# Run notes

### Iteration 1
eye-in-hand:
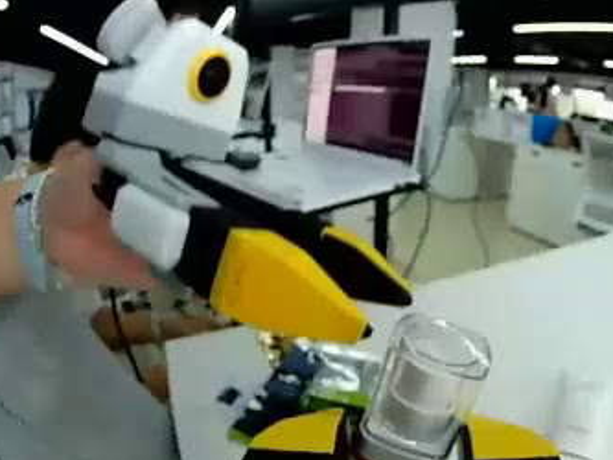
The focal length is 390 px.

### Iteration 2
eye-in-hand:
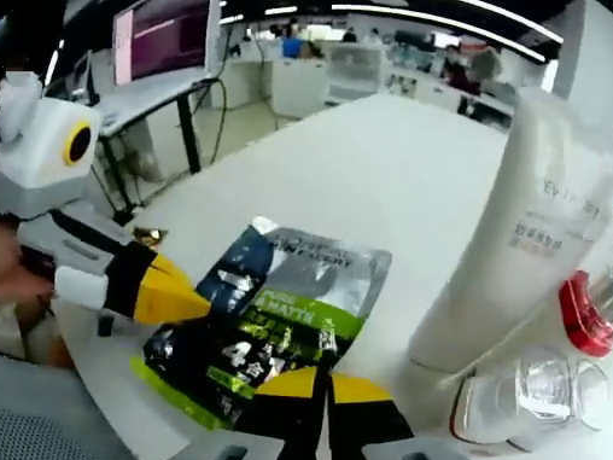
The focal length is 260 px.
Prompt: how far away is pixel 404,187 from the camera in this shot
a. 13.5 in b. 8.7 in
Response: a

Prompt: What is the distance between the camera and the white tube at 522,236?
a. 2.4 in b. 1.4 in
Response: a

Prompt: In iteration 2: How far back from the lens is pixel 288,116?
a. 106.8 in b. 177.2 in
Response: a

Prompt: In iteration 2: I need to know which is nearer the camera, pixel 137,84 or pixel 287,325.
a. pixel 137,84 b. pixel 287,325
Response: b

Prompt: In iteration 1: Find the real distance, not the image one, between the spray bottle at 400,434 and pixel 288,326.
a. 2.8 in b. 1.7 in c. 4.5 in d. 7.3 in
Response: b

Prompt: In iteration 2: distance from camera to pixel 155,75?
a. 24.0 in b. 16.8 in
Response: b

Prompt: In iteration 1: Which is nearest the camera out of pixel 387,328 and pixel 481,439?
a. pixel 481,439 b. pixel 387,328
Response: a

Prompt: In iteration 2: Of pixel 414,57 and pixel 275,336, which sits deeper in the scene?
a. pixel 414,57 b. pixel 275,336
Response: a

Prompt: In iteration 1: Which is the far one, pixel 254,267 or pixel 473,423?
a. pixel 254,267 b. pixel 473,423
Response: a

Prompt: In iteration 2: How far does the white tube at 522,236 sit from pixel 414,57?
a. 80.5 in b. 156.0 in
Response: b

